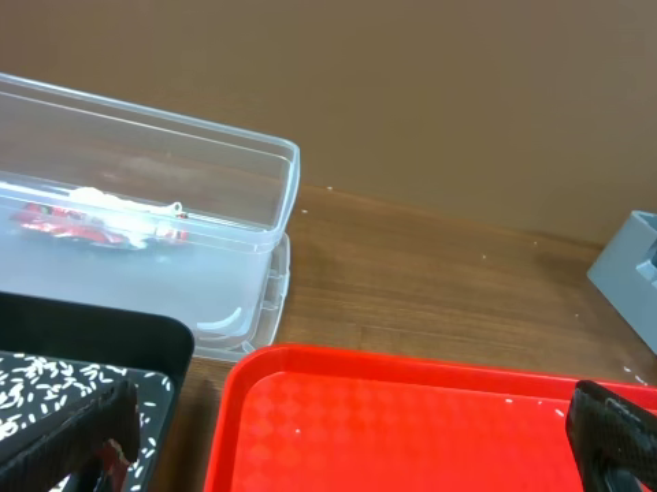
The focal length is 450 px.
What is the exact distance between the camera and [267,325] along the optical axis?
13.90 inches

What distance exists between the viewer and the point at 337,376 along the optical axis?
32.4 cm

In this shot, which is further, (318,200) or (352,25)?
(318,200)

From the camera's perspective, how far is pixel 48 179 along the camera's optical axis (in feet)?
1.484

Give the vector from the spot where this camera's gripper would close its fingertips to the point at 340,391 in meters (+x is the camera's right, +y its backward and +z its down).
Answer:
(0.003, -0.218, 0.069)

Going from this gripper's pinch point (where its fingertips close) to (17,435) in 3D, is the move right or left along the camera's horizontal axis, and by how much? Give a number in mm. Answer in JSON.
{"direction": "left", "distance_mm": 54}

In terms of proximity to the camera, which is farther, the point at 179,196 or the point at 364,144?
the point at 364,144

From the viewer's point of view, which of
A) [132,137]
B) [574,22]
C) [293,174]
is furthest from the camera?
[574,22]

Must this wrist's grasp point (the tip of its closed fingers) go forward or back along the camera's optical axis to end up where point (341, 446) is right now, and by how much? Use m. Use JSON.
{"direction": "forward", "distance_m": 0.182}

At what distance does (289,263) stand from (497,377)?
211 millimetres

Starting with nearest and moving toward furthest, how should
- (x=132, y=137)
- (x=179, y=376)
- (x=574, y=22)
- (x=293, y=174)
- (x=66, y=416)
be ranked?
(x=66, y=416) < (x=179, y=376) < (x=293, y=174) < (x=132, y=137) < (x=574, y=22)

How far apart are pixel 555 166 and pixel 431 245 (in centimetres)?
22.3

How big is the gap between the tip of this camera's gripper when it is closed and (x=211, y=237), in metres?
0.196

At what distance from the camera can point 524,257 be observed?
571 millimetres

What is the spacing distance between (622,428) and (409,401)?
0.259m

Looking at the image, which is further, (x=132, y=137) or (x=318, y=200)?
(x=318, y=200)

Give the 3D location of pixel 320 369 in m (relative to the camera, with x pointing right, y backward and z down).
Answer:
(-0.005, -0.322, 0.090)

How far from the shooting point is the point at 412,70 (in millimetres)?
533

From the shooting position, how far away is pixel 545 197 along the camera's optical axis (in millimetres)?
620

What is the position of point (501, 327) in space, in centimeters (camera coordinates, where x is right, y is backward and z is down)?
(17.1, -42.9, 8.1)

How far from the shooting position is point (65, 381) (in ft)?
0.905

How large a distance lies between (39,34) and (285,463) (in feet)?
1.760

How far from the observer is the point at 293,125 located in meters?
0.568

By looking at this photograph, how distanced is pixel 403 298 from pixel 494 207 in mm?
279

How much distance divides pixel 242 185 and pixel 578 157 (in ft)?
1.501

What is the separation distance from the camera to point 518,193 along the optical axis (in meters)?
0.616

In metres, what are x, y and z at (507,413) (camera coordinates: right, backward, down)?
(0.136, -0.328, 0.128)
